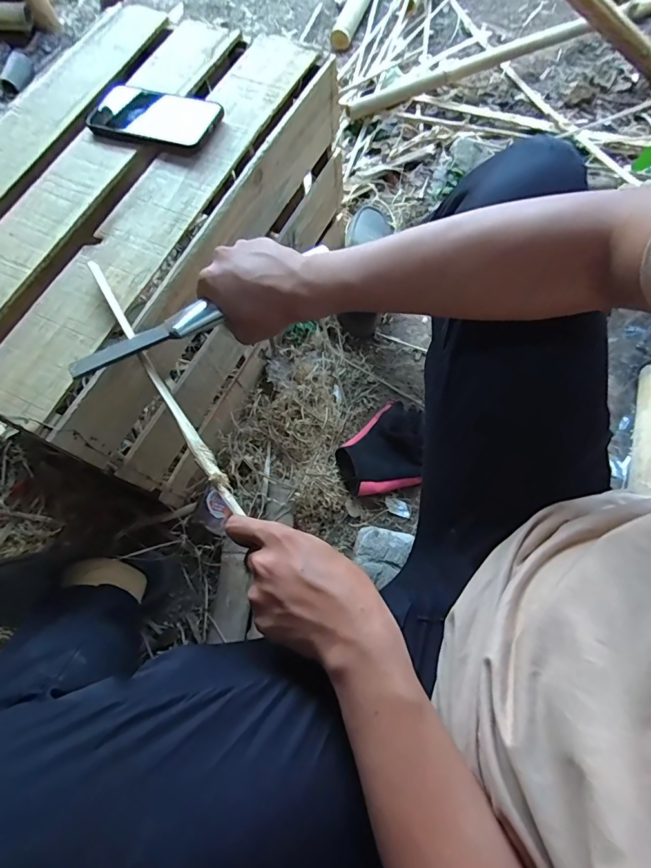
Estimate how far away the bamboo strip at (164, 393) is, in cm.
40.2
